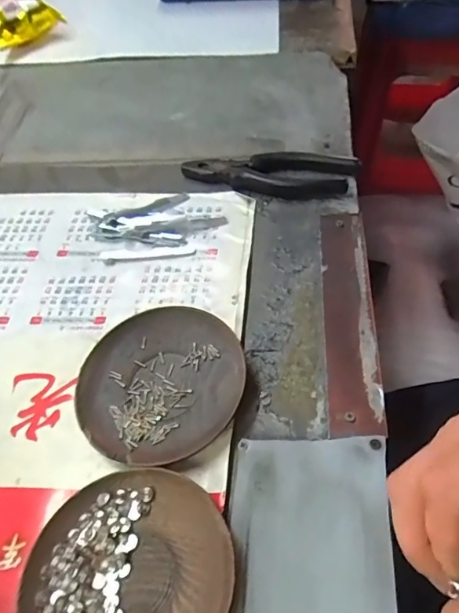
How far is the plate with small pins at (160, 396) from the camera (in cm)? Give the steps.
Edges: (75, 387), (244, 387)
True size parallel to the image plane ~ 11.9 cm
Size in pixels = 244 - 75 = 169 px
Focal length ~ 490 px
Depth = focal length * true size / size in pixels = 490 * 11.9 / 169 = 34.5 cm
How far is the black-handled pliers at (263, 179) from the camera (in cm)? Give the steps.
Edges: (181, 171), (358, 171)
True size parallel to the image plane ~ 16.8 cm
Size in pixels = 358 - 181 = 177 px
Depth = focal length * true size / size in pixels = 490 * 16.8 / 177 = 46.5 cm
